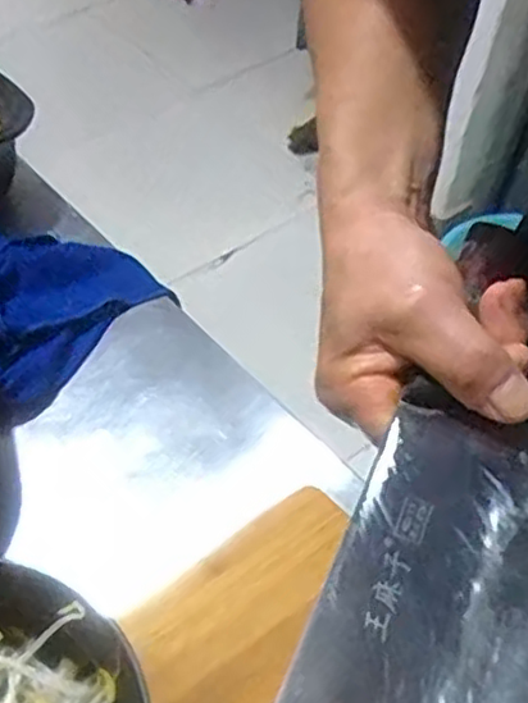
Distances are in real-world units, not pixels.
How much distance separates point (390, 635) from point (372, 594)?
0.64 inches

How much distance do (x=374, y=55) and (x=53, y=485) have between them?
0.32m

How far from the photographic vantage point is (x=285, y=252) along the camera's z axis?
5.977ft

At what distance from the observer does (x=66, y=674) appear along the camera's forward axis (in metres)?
0.37

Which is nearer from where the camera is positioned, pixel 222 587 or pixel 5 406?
pixel 222 587

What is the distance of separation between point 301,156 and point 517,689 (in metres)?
1.84

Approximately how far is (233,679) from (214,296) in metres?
1.36

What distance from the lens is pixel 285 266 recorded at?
1827mm

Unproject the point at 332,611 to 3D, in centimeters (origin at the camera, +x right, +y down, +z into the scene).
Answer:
(2.5, 9.5, 28.2)

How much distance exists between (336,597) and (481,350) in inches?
4.75

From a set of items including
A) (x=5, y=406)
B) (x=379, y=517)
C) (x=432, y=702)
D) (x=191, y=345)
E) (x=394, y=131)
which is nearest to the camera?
(x=432, y=702)

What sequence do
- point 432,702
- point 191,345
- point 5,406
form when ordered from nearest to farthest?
point 432,702
point 5,406
point 191,345

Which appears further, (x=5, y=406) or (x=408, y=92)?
(x=5, y=406)

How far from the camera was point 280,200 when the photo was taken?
2.15 meters

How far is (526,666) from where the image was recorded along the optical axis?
0.911 feet

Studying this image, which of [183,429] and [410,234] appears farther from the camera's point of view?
[183,429]

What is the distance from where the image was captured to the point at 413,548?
302mm

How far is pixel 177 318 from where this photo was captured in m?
0.63

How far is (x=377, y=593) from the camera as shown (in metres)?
0.29

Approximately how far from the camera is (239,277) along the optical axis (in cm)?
176.1

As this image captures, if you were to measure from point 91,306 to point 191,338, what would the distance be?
0.08m

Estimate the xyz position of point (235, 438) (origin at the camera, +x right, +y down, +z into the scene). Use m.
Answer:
(-0.022, 0.066, 0.588)

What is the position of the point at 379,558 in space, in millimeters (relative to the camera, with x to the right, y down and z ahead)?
(44, 79, 298)
